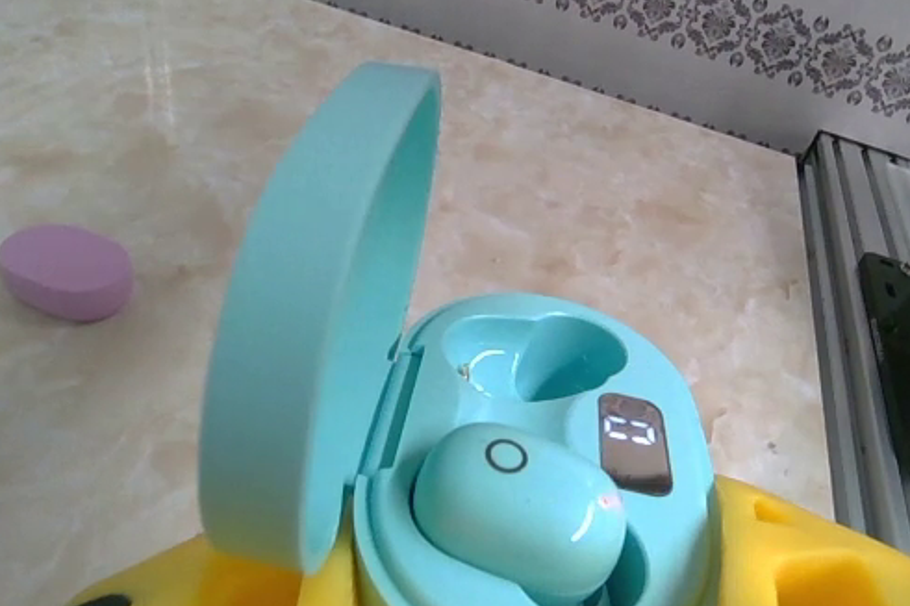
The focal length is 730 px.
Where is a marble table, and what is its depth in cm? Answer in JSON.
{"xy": [562, 195], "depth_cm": 53.0}
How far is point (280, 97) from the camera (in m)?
0.55
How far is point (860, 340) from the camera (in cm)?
47.2
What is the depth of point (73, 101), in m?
0.48
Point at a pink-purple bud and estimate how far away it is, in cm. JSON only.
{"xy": [65, 271], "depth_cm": 33.8}
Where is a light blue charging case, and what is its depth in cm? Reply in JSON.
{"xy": [666, 595], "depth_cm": 6.9}
